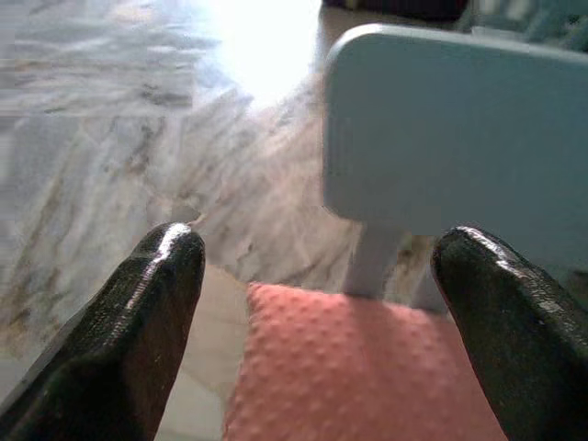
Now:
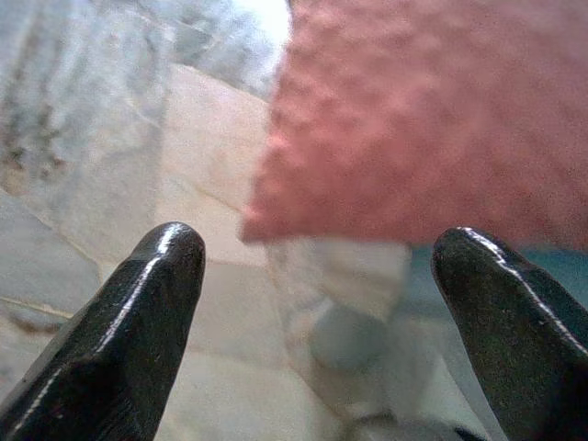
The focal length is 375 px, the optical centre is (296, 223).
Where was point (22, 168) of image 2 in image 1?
[26, 329]
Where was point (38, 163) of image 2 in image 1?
[40, 325]
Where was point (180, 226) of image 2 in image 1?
on the gripper
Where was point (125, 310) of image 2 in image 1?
on the gripper
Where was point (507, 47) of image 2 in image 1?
[359, 420]
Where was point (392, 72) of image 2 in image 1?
[298, 423]
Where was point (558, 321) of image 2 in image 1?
on the gripper
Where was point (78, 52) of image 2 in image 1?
[88, 218]
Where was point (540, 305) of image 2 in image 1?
on the gripper
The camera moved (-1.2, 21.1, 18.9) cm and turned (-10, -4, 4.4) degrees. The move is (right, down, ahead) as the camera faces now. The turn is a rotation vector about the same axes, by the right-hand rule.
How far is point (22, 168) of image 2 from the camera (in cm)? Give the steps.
Same point in image 1: (26, 329)
Lens distortion: small
Corrected for the turn = (26, 329) rotated by (10, 4, -4.4) degrees = (78, 276)
Shift in y = 276 − 168 = 108 px
Pixels from centre = 276 − 223 = 53 px
Depth = (focal length × move down − pixels from centre × move ahead) / shift = (375 × 21.1 − 53 × 18.9) / 108 = (7912.5 − 1001.7) / 108 = 6910.8 / 108 = 64.0 cm
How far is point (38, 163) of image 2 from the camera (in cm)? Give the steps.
Same point in image 1: (40, 325)
Lens distortion: small
Corrected for the turn = (40, 325) rotated by (10, 4, -4.4) degrees = (90, 271)
Shift in y = 271 − 163 = 108 px
Pixels from centre = 271 − 223 = 48 px
Depth = (focal length × move down − pixels from centre × move ahead) / shift = (375 × 21.1 − 48 × 18.9) / 108 = (7912.5 − 907.2) / 108 = 7005.3 / 108 = 64.9 cm
